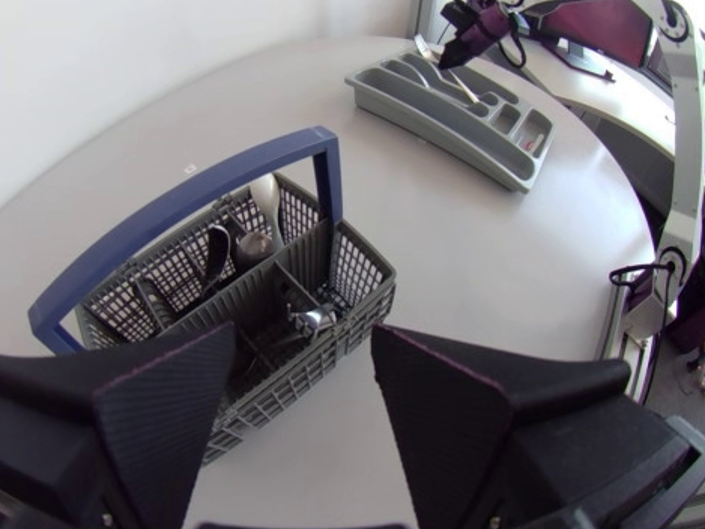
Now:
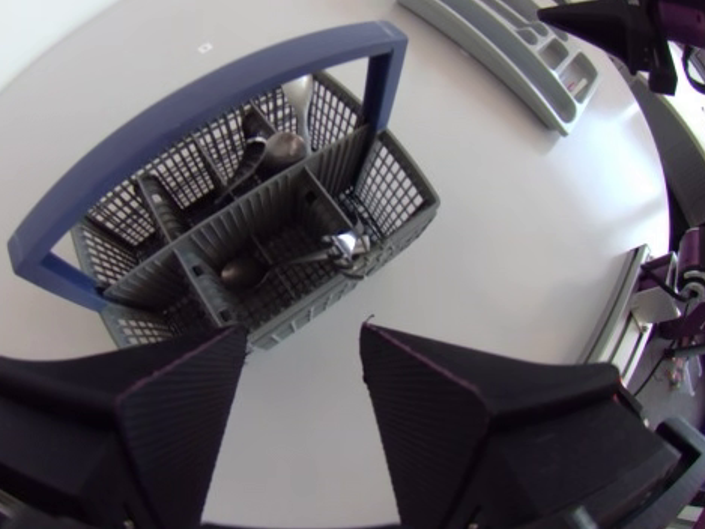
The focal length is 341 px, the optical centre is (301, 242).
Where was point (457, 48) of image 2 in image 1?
[415, 138]
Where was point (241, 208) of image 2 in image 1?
[223, 299]
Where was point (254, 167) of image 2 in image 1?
[232, 266]
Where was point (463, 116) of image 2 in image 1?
[426, 199]
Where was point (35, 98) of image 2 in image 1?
[40, 211]
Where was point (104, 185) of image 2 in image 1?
[107, 267]
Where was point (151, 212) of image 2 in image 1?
[149, 313]
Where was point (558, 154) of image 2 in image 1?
[525, 211]
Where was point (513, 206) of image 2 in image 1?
[485, 270]
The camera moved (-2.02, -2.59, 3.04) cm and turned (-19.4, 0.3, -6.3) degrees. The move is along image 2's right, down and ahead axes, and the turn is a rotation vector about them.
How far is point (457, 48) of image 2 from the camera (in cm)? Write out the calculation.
Same point in image 1: (415, 138)
Lens distortion: too large to triangulate
Estimated depth ~ 41.3 cm
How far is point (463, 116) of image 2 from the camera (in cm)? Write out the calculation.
Same point in image 1: (426, 199)
Lens distortion: too large to triangulate
Estimated depth ~ 37.4 cm
